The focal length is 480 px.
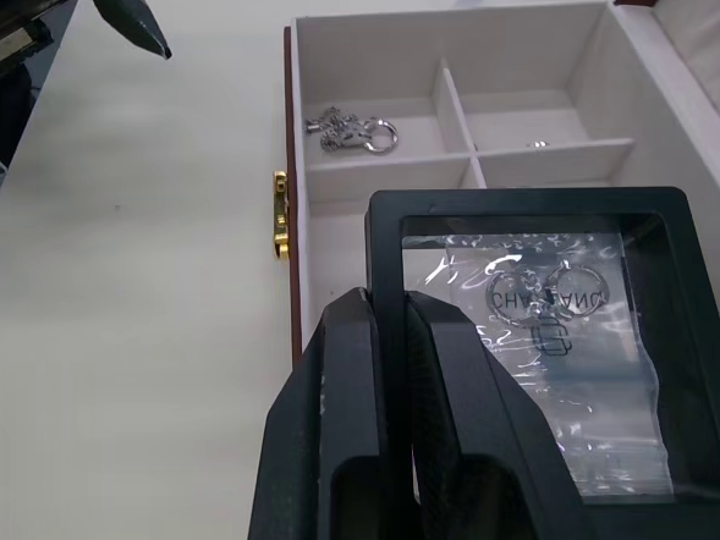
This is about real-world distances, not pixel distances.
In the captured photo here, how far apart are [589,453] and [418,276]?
51 millimetres

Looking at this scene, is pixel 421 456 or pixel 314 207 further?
pixel 314 207

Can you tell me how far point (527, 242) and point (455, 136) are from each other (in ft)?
0.445

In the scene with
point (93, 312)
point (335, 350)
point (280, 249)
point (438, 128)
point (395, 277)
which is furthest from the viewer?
point (438, 128)

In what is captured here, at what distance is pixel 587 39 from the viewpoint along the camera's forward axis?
248 millimetres

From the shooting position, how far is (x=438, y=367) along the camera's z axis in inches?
2.77

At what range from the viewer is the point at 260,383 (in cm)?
19.7

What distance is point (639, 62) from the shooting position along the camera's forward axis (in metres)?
0.215

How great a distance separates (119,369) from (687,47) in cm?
29.4

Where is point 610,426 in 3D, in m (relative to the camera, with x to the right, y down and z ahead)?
(0.053, 0.033, 0.102)

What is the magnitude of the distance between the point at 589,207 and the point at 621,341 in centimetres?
3.1

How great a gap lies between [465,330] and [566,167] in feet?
0.592

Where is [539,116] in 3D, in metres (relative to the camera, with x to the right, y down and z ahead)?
(0.100, -0.085, 0.265)

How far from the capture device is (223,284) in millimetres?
219

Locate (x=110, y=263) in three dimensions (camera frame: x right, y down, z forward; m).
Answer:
(-0.120, -0.003, 0.224)

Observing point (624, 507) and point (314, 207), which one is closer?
point (624, 507)

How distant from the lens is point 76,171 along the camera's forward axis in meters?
0.250

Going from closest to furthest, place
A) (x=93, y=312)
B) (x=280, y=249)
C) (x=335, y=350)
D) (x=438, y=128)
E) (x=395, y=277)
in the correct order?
(x=335, y=350) < (x=395, y=277) < (x=280, y=249) < (x=93, y=312) < (x=438, y=128)

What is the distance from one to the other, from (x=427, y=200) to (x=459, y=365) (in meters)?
0.043

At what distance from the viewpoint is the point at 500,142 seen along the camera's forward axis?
256mm

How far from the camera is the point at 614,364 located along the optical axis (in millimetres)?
106

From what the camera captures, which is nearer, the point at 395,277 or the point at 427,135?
the point at 395,277

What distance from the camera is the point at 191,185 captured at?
24.6 centimetres
